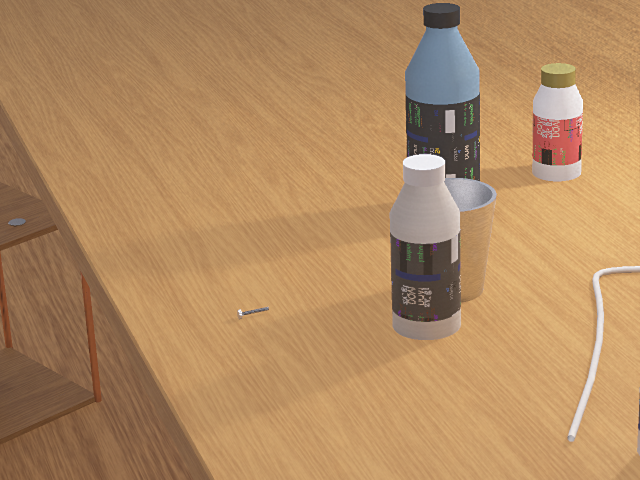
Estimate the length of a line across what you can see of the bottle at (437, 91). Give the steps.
Actual span: about 6.1 cm
Endpoints: (405, 91), (479, 91)
Apparent span = 479 - 405 = 74 px
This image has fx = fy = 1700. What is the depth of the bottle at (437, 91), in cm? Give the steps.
Distance from the camera = focal length * actual span / apparent span = 1700 * 6.1 / 74 = 140.1 cm
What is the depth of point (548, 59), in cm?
182.0
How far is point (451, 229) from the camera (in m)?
1.21
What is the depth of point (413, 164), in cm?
120.5
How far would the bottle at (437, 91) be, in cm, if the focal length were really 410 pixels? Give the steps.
Distance from the camera = focal length * actual span / apparent span = 410 * 6.1 / 74 = 33.8 cm
